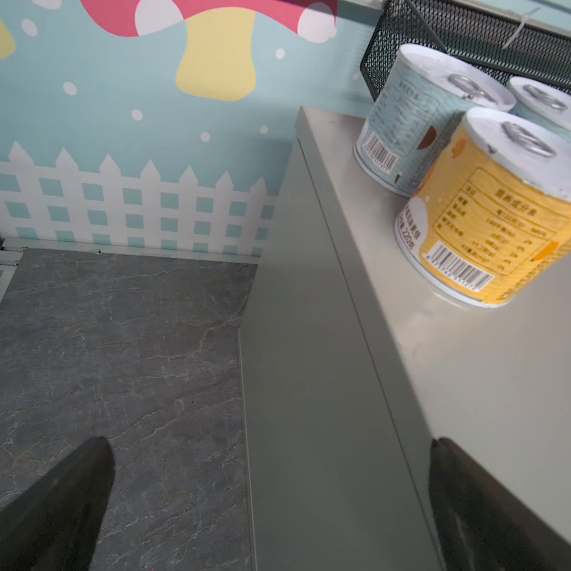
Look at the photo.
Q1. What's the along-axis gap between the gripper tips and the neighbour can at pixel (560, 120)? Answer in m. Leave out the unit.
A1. 0.145

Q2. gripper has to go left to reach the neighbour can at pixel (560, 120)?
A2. No

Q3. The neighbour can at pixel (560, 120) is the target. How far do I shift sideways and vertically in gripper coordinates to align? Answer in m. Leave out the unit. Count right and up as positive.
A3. [0.178, 0.080]

